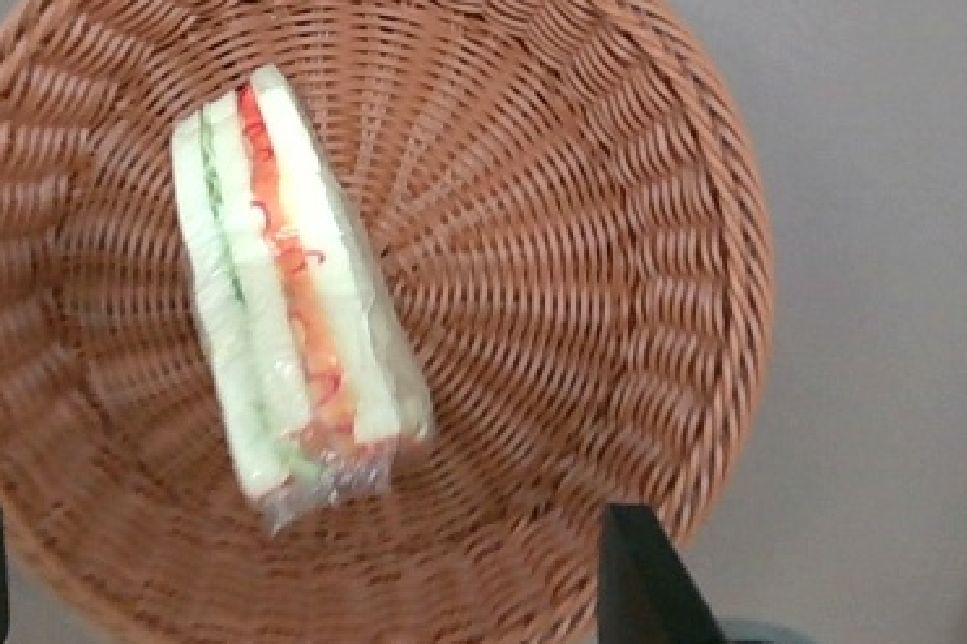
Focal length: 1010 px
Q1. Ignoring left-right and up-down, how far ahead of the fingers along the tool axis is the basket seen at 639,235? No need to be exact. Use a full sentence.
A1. Looking down the gripper's axis, the fingertips are behind the basket seen at 639,235 by 218 mm.

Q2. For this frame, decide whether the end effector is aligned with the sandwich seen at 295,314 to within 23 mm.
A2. Yes

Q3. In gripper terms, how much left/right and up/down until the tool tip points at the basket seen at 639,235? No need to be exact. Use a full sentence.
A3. To aim the arm at the basket seen at 639,235, jog it 109 mm right and 1 mm up.

